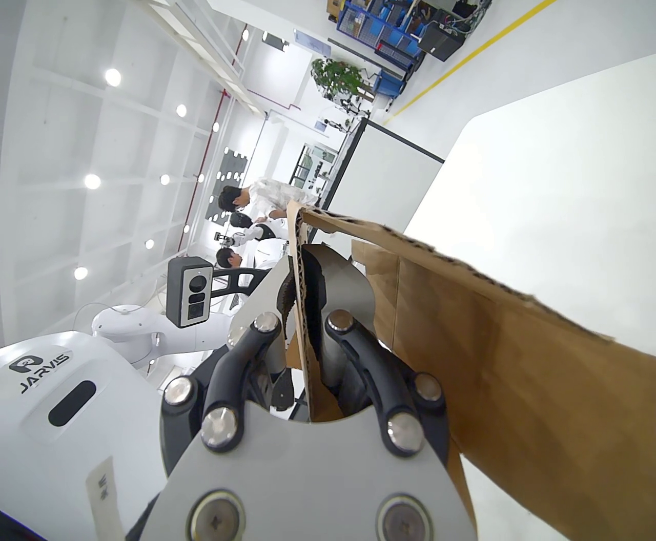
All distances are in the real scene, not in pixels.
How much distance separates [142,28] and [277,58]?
308.2 cm

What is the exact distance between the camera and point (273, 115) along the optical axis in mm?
6195

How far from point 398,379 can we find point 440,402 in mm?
13

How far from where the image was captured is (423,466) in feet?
0.165

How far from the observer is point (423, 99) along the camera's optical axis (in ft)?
10.859

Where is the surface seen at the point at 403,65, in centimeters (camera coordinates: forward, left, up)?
(396.0, -140.3, 331.8)

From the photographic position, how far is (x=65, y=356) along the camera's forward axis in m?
0.317

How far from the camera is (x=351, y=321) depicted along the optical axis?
0.277ft

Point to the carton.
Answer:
(462, 334)

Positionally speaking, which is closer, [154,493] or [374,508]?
[374,508]

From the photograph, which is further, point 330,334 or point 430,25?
point 430,25

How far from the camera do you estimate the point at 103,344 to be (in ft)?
1.268

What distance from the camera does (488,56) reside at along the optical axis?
204.6cm

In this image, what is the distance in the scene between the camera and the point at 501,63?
179.9 cm

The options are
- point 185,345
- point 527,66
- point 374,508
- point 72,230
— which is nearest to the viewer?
point 374,508

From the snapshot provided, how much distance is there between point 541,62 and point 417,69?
10.655ft

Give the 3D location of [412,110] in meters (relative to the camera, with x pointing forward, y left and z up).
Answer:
(3.578, -1.374, 2.267)

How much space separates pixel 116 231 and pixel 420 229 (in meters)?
5.692
